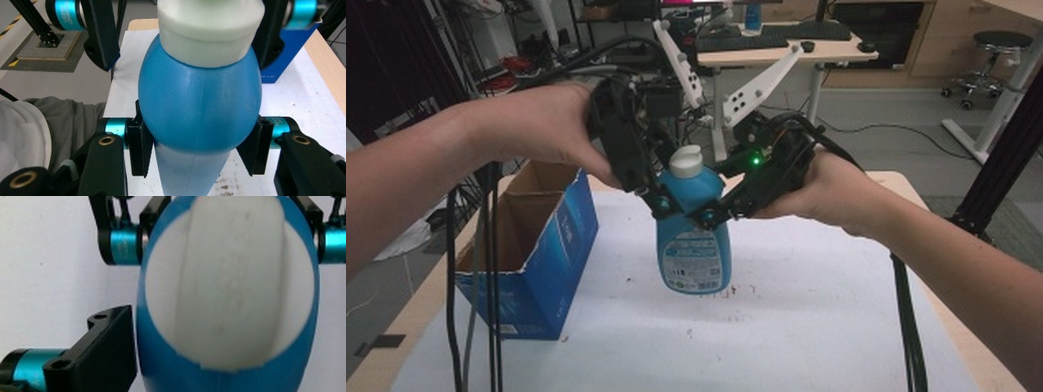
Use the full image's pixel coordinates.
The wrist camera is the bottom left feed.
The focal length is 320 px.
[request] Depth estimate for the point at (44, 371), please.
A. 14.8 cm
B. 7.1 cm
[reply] B.
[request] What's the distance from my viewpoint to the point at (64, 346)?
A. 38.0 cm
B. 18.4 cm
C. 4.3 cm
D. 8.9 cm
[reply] A.
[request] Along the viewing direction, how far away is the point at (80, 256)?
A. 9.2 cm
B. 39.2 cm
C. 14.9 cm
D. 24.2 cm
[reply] B.
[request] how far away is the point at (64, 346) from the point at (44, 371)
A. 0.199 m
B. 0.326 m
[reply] B.
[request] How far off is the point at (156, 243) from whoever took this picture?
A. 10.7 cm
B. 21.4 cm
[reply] A.
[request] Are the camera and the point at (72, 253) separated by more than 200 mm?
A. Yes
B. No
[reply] A.
